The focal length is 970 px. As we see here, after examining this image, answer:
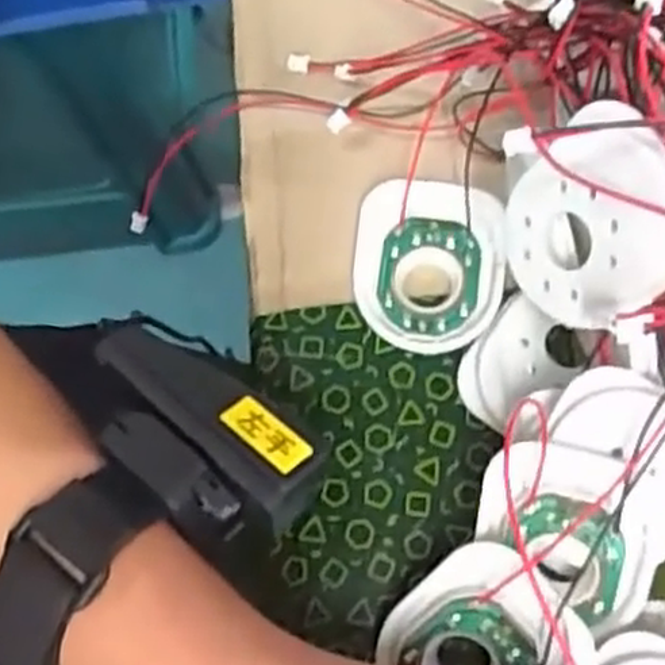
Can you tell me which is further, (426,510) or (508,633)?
(426,510)

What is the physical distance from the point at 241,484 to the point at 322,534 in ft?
0.168

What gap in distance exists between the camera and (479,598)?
267mm

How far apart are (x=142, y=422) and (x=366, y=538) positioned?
0.260ft

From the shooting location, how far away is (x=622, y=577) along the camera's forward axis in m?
0.263

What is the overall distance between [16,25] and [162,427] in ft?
1.727

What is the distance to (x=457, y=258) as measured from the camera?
31.1 centimetres

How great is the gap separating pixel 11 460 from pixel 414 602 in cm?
11.4

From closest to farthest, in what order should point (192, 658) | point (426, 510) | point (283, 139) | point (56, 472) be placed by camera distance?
point (192, 658) < point (56, 472) < point (426, 510) < point (283, 139)

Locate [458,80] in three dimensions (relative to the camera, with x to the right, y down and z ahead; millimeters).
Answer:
(42, -83, 313)

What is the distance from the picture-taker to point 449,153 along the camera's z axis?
0.329 m

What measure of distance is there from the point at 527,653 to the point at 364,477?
0.229 feet

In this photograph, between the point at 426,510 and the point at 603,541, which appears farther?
the point at 426,510

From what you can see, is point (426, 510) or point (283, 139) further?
point (283, 139)

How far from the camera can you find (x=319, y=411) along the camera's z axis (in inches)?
12.09

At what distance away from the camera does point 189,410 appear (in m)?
0.265

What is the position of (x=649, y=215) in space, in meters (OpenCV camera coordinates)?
(0.075, -0.028, 0.227)

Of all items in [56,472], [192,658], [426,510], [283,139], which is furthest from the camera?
[283,139]

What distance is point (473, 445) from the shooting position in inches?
11.91

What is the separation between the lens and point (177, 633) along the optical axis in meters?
0.233

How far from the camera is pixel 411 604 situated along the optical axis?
273 millimetres

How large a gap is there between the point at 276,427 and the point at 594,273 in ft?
0.306

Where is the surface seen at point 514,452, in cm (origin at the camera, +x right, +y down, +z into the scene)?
(5.0, 3.2, 26.4)
